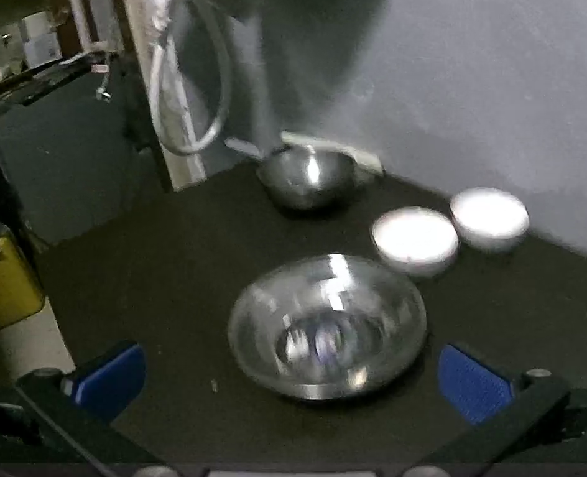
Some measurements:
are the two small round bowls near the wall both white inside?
Yes, both of them look white inside.
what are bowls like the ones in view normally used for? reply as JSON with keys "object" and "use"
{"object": "bowl", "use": "holding or serving food"}
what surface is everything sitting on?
a dark tabletop against a grey wall
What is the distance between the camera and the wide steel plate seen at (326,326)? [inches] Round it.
16
